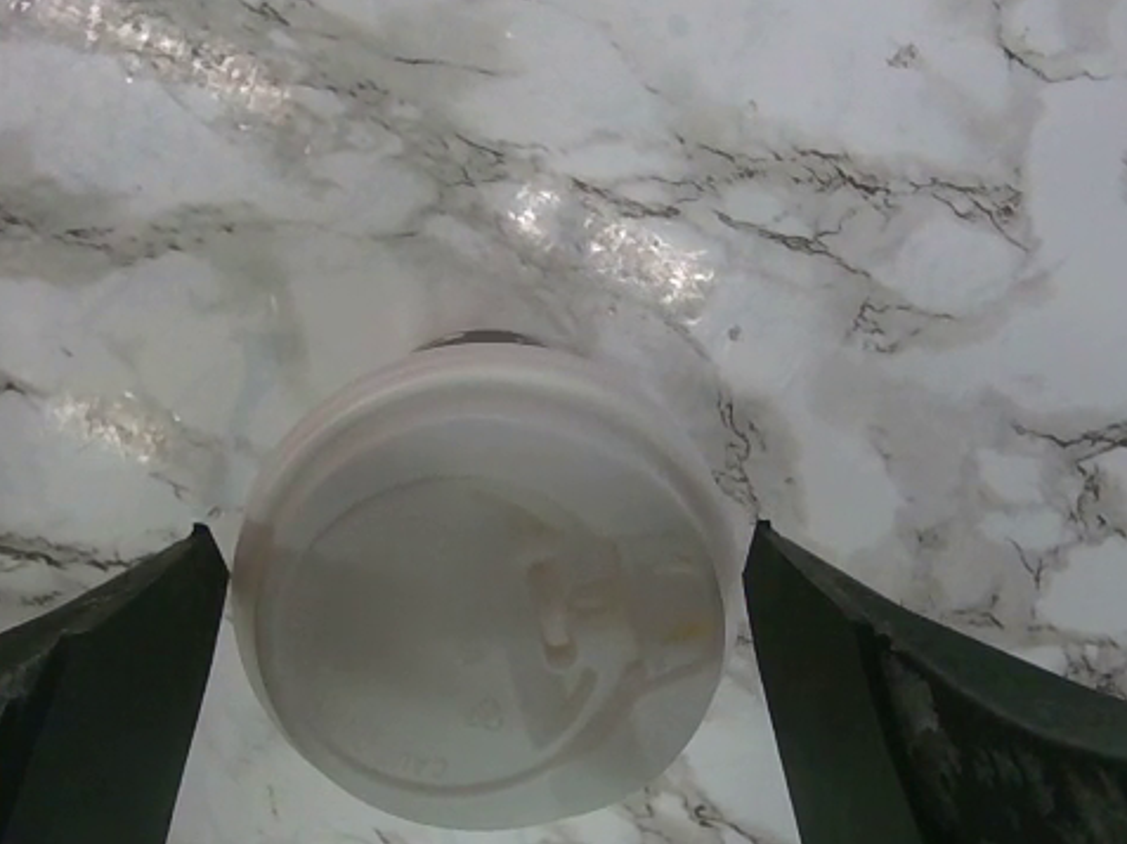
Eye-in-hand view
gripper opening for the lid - 3in
